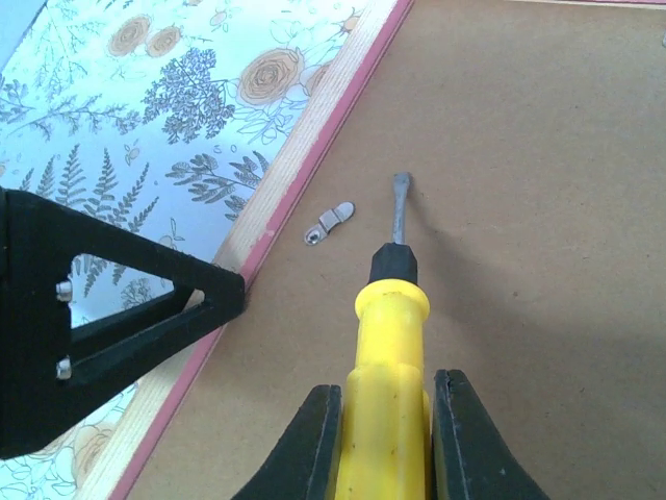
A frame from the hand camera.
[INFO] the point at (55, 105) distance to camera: 0.323 metres
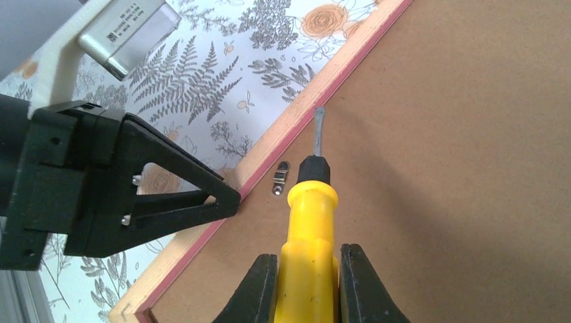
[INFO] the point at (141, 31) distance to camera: 0.138 metres
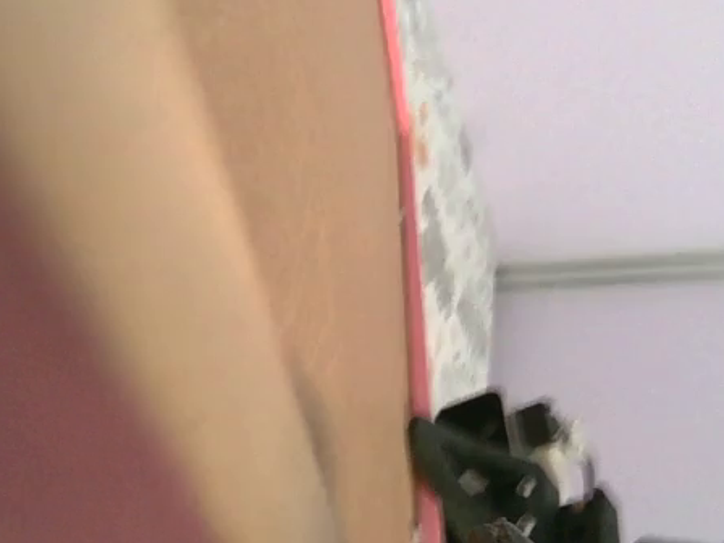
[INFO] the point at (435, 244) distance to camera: 0.633 metres
